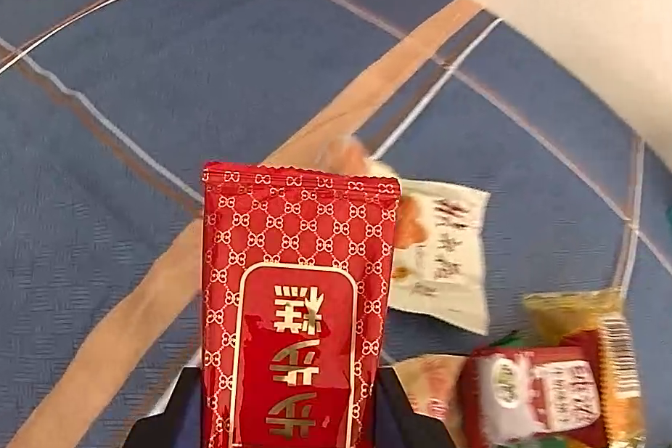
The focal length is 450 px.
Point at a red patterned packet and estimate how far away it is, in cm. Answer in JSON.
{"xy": [295, 263], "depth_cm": 12.1}
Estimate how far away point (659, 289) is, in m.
0.27
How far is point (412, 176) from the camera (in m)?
0.26
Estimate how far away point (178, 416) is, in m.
0.10
